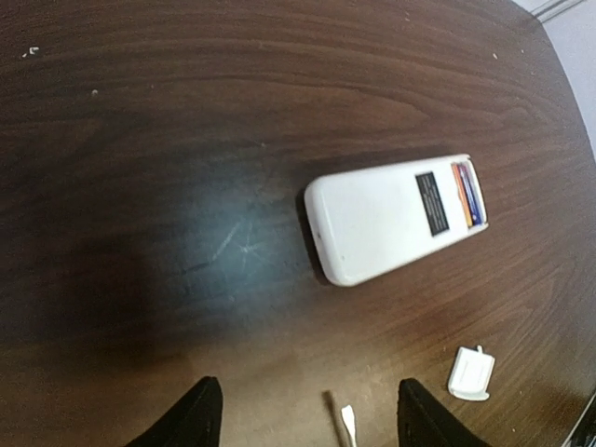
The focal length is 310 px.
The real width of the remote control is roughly five centimetres.
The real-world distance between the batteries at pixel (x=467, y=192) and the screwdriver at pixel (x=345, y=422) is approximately seventeen centimetres.
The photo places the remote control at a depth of sixteen centimetres.
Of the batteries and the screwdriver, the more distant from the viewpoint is the batteries.
